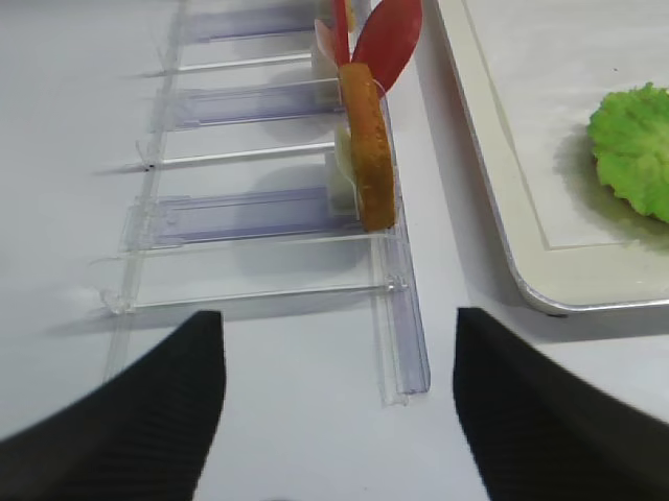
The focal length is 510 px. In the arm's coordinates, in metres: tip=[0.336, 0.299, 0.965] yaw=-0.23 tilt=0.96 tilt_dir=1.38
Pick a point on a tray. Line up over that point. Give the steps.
Tray: at (575, 279)
Going straight down, the gripper lands at: (352, 462)
Offset right in the picture: about 0.133 m
Offset up in the picture: about 0.098 m
Picture right, in the arm's axes = (cos(yaw), sin(yaw)) = (cos(-0.23), sin(-0.23)) = (0.974, -0.228)
Picture up, in the arm's axes = (-sin(yaw), cos(yaw)) = (0.228, 0.974)
Move = offset right * picture right + offset up * picture up = 0.133 * (0.974, -0.228) + 0.098 * (0.228, 0.974) = (0.152, 0.065) m
Target = tip + move = (0.336, 0.299) + (0.152, 0.065) = (0.488, 0.364) m
Distance to move = sqrt(0.152^2 + 0.065^2) = 0.165 m
Lined up before moving (within 0.02 m)? 0.165 >= 0.02, so no
